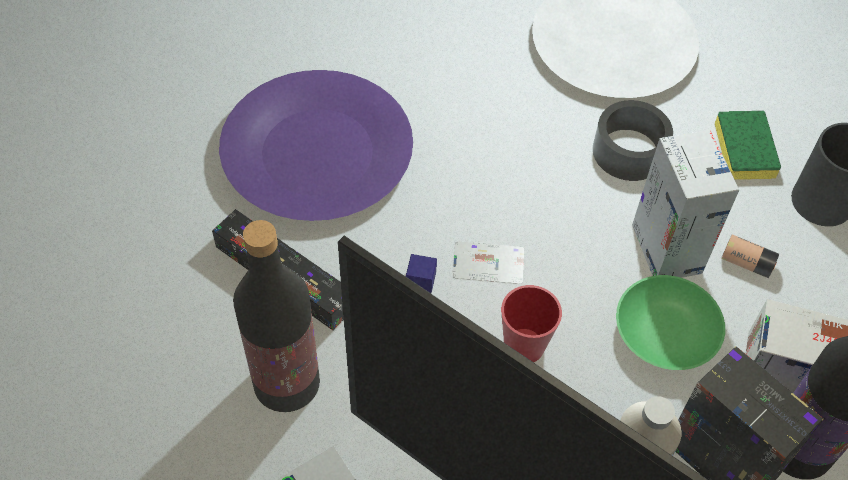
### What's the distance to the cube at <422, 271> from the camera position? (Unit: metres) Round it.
1.3

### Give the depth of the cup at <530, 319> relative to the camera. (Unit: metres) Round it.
1.3

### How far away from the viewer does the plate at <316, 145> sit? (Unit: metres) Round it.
1.4

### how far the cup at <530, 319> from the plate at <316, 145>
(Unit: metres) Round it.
0.4

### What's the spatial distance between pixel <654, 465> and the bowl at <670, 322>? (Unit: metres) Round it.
0.5

